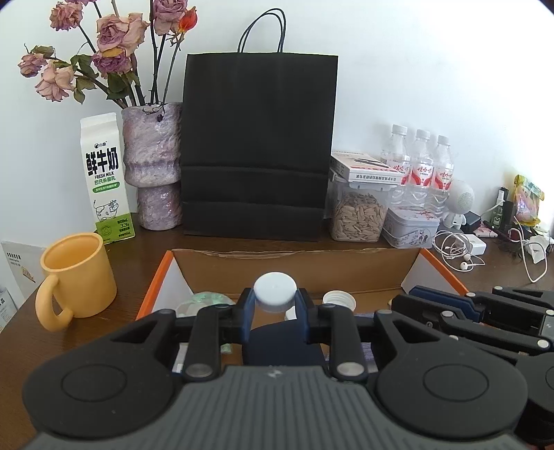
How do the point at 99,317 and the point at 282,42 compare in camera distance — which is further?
the point at 282,42

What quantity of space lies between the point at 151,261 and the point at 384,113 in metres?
0.534

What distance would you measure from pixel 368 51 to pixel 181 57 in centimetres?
38.8

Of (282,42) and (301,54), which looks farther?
(282,42)

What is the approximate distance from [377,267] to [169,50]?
1.829ft

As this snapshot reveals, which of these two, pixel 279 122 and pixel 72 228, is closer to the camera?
pixel 279 122

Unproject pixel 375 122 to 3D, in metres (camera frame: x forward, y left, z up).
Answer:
(0.486, -0.212, 0.231)

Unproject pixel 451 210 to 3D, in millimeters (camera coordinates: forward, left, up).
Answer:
(525, -429, 51)

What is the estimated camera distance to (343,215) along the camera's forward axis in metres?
0.450

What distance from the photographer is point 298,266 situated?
306 millimetres

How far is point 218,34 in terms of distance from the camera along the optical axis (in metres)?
0.403

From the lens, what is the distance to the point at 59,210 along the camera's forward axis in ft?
1.858

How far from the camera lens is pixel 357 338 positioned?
0.250 ft

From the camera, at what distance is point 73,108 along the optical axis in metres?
0.448

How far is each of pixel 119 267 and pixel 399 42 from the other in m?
0.699

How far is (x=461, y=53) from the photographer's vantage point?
392mm

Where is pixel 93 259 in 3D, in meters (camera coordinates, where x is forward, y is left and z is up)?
(0.246, 0.213, -0.033)

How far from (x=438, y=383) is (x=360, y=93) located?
0.543 meters

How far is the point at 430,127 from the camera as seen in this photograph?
1.583ft

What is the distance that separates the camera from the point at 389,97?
1.509 feet

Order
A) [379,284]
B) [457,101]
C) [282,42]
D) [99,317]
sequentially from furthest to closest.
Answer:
[457,101]
[282,42]
[379,284]
[99,317]

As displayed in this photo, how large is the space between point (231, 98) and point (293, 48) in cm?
18.8

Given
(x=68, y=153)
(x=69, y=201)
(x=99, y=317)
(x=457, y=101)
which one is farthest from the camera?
(x=69, y=201)
